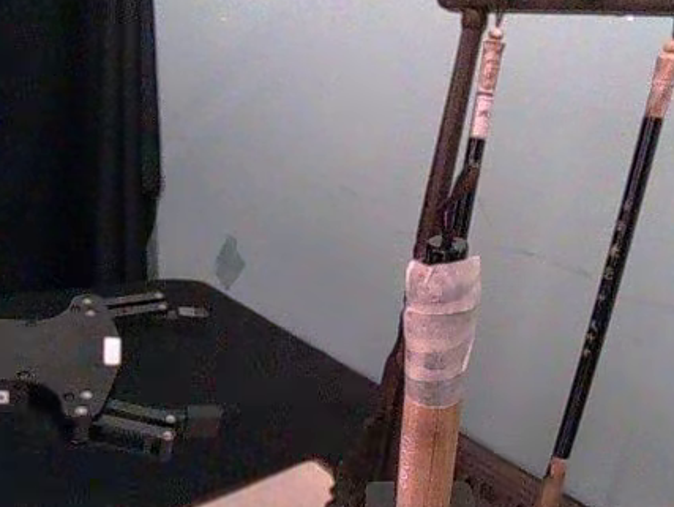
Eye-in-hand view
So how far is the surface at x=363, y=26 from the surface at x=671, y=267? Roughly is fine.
14 in
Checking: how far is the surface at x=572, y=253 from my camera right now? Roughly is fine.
18 in
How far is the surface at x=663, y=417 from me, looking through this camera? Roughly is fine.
16 in
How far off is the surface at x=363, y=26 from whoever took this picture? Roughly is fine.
24 in
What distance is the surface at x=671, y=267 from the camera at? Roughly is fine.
16 in
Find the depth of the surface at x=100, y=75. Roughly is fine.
36 in
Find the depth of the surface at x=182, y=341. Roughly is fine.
27 in
